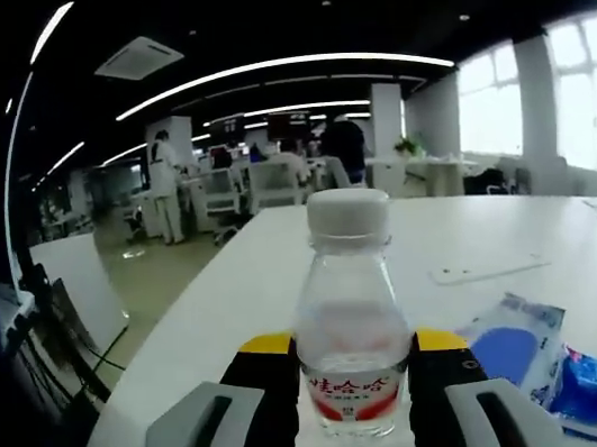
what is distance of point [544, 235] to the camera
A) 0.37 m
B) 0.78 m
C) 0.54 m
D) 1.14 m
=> A) 0.37 m
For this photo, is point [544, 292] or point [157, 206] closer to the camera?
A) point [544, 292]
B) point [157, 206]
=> A) point [544, 292]
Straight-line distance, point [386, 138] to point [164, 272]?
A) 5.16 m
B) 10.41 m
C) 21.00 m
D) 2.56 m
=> A) 5.16 m
